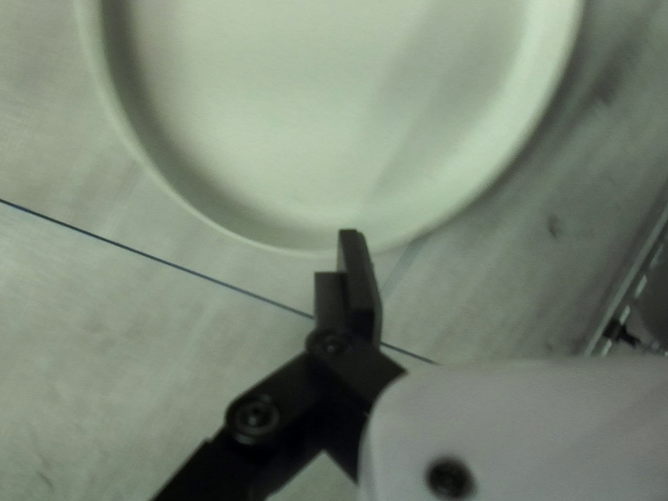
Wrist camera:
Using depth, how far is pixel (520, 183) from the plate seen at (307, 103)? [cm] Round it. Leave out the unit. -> 17
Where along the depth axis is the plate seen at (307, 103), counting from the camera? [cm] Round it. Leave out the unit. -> 27
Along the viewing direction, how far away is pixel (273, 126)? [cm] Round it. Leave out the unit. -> 26
